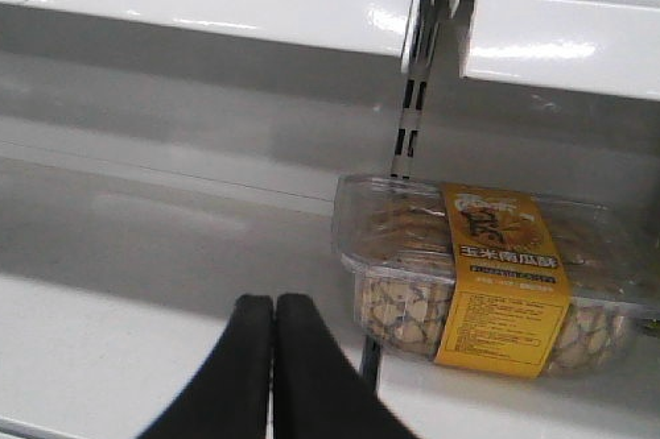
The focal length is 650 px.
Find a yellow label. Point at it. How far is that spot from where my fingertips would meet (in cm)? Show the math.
Where the fingertips would meet: pixel (276, 344), depth ≈ 12.0 cm
Yellow label: pixel (489, 278), depth ≈ 43.7 cm
Ahead = object depth − fingertip depth = 43.7 − 12.0 = 31.7 cm
Right of the fingertips ≈ 14.2 cm
Down from the fingertips ≈ 3.5 cm
Distance = √(ahead² + right² + down²) = √(31.7² + 14.2² + 3.5²) = 34.9 cm
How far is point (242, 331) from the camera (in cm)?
10.0
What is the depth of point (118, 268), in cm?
58.6
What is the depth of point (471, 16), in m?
0.222
